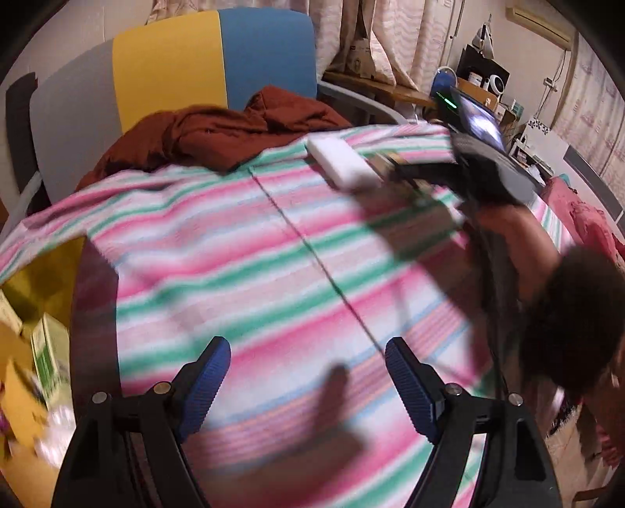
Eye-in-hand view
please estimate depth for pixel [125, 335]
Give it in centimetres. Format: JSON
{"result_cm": 14}
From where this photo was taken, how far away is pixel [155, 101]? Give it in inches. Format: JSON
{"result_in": 20}
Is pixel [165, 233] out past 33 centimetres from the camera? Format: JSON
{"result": false}
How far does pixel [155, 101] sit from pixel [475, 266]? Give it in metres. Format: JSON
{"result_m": 0.90}
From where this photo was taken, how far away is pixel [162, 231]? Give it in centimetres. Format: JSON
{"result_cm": 20}
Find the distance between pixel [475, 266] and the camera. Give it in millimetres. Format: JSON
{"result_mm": 212}
